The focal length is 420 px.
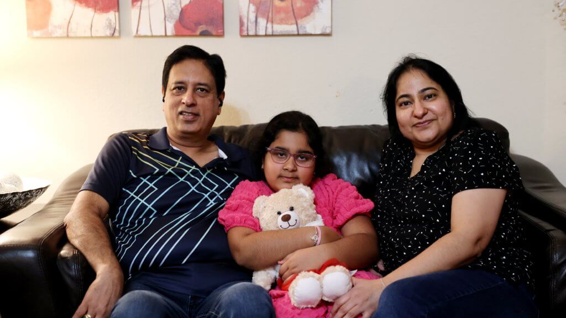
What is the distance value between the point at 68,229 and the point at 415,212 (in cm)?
113

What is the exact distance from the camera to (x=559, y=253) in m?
1.25

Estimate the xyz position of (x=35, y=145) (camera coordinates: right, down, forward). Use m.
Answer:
(-1.27, -0.07, 2.16)

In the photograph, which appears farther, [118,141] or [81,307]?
[118,141]

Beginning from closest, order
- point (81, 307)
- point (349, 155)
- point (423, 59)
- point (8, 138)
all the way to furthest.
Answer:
point (81, 307)
point (423, 59)
point (349, 155)
point (8, 138)

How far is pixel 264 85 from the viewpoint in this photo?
2.12 m

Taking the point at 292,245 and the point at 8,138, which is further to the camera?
the point at 8,138

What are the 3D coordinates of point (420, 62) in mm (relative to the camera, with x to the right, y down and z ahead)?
(472, -332, 1445)

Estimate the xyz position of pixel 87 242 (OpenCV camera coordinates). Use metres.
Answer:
(-0.62, 0.26, 1.33)

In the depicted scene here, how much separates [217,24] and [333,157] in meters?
0.87

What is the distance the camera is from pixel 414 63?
4.80 feet

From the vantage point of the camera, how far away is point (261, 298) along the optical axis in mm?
1179

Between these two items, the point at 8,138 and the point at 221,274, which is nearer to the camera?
the point at 221,274

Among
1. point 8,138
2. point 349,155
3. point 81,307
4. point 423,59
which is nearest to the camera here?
point 81,307

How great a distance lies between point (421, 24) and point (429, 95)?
0.82 m

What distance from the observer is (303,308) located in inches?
47.9

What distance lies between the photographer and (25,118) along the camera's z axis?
2141mm

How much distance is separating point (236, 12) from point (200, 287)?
1342 millimetres

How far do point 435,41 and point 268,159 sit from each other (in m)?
1.14

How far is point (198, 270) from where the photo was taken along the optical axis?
1386mm

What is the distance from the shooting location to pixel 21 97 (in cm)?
213

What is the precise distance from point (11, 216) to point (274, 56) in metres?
1.56

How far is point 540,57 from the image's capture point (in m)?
2.09
